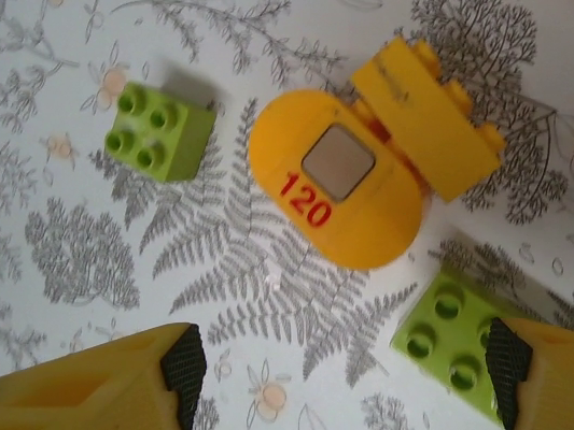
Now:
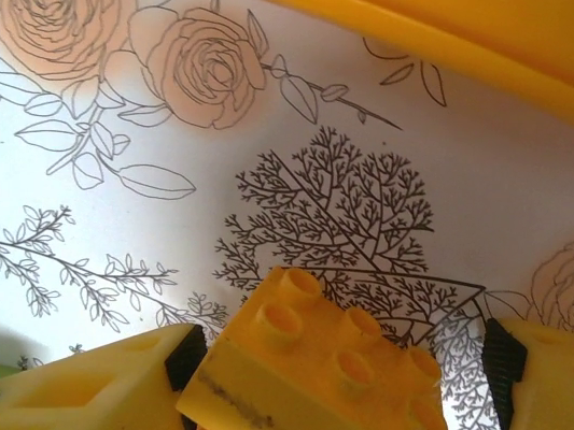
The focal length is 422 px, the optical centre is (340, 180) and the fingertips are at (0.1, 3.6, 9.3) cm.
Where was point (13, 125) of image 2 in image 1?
out of view
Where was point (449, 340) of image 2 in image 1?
[520, 144]
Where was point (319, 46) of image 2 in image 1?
out of view
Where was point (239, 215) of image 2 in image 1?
[405, 28]
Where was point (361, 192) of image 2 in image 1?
[493, 28]
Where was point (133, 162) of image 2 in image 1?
out of view
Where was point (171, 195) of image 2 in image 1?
[364, 6]
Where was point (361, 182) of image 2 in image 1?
[495, 21]
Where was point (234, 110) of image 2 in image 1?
out of view
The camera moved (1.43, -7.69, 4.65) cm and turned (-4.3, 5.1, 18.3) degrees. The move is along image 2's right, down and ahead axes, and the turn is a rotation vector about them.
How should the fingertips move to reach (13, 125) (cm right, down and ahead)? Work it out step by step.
Same point in image 1: out of view, so can't triangulate
Depth: about 10.7 cm
Right of the camera = (x - centre x) * depth / focal length = (13 - 340) * 10.7 / 422 = -8.3 cm
Down from the camera = (y - centre y) * depth / focal length = (125 - 180) * 10.7 / 422 = -1.4 cm
From the fingertips = (right, down, depth) - fingertips = (-8.3, -1.4, 10.7) - (0.1, 3.6, 9.3) = (-8.4, -5.0, 1.4) cm
Between the fingers? no
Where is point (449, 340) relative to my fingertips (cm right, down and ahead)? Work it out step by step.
Same point in image 1: (520, 144)
Lens distortion: small
Corrected for the turn = (520, 144) rotated by (4.3, -5.1, -18.3) degrees = (455, 66)
Disparity in y = 66 - 340 = -274 px
Pixels from centre = 66 - 180 = -114 px
Depth = (focal length * move down - pixels from centre * move ahead) / disparity = (422 * (-7.69) - (-114) * 4.65) / (-274) = (-3245.18 - (-530.1)) / (-274) = -2715.08 / (-274) = 9.9 cm
Right of the camera = (x - centre x) * depth / focal length = (449 - 340) * 9.9 / 422 = 2.6 cm
Down from the camera = (y - centre y) * depth / focal length = (340 - 180) * 9.9 / 422 = 3.8 cm
From the fingertips = (right, down, depth) - fingertips = (2.6, 3.8, 9.9) - (0.1, 3.6, 9.3) = (2.5, 0.2, 0.6) cm
Between the fingers? maybe
